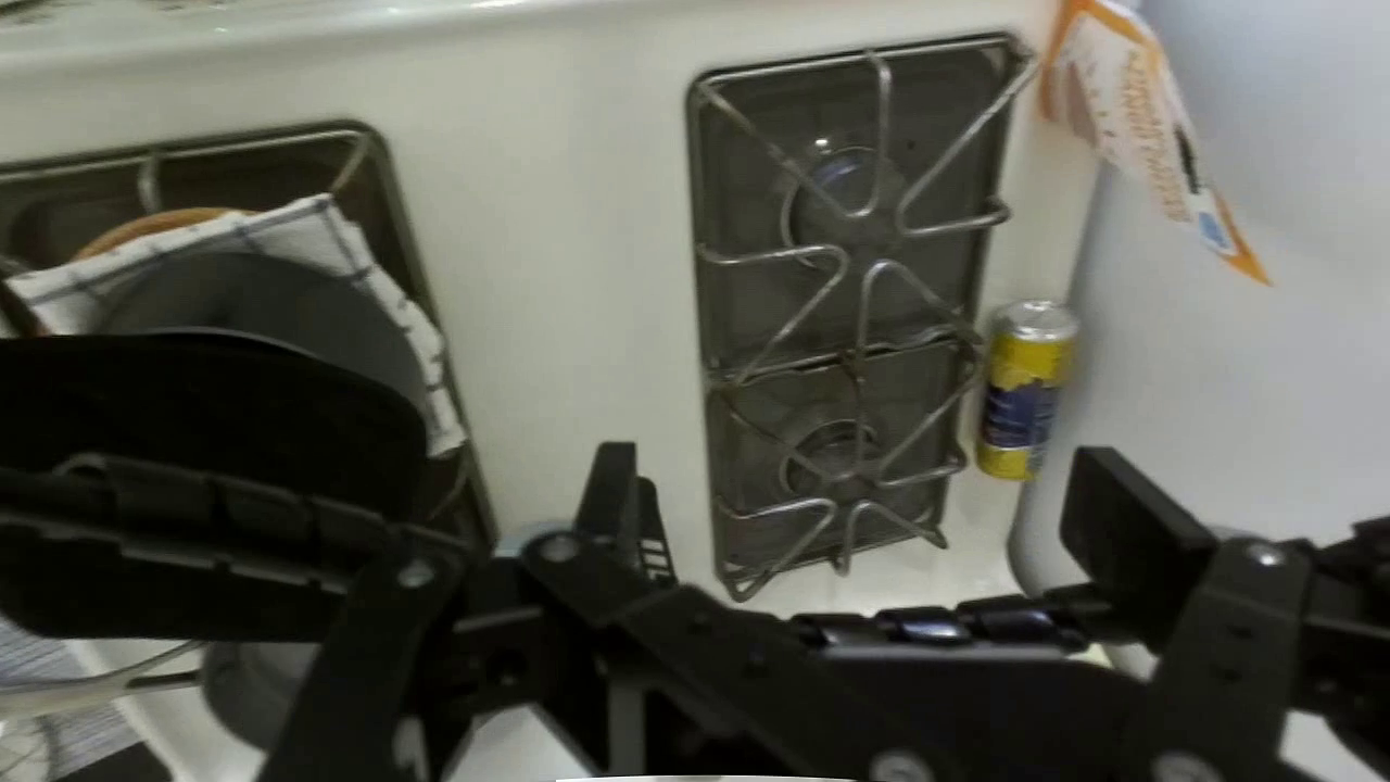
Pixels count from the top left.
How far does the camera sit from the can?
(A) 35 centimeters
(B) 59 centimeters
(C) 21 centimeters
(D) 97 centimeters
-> B
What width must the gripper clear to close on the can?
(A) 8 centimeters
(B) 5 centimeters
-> B
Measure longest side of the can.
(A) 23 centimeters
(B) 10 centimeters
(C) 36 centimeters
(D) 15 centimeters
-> D
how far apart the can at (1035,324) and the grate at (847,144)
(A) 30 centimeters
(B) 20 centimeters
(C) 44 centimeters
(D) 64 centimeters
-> B
